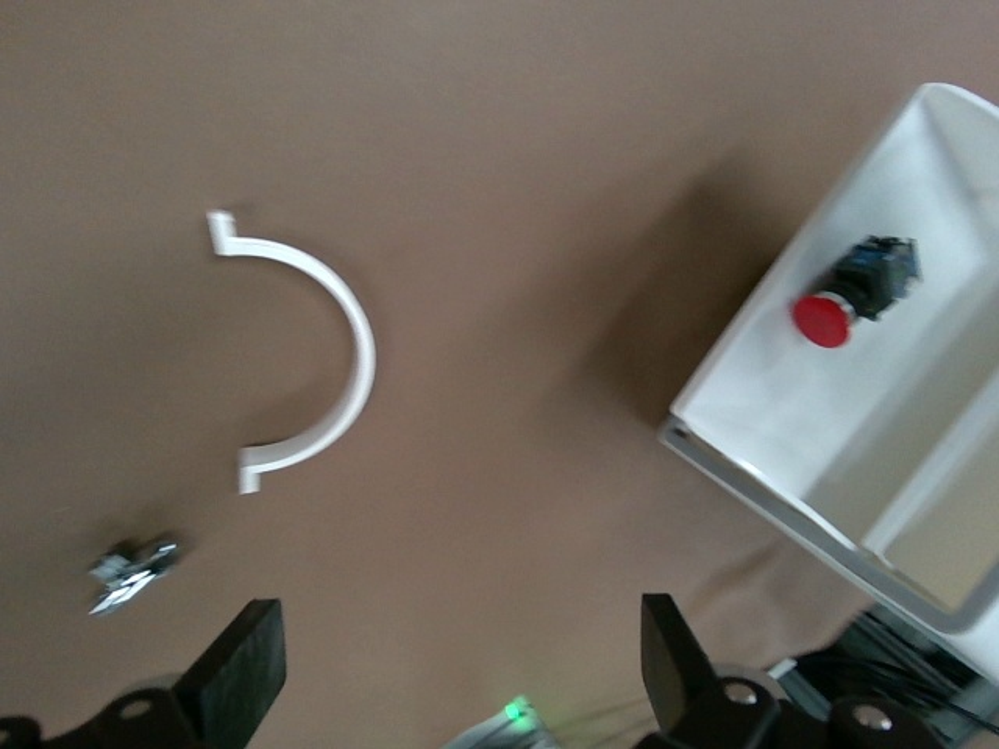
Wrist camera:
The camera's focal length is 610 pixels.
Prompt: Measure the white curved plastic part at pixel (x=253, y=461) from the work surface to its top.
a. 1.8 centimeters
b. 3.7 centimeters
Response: a.

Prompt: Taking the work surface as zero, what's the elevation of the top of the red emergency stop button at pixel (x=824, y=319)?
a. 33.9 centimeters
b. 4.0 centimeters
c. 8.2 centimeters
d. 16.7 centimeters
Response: d.

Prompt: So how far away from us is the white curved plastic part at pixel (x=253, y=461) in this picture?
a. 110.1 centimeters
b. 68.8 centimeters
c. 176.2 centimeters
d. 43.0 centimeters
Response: d.

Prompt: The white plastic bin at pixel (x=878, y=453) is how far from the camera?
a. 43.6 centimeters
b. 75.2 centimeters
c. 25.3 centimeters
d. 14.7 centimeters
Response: a.

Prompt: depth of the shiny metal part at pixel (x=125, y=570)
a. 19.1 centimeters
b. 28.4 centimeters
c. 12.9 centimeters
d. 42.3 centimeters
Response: d.

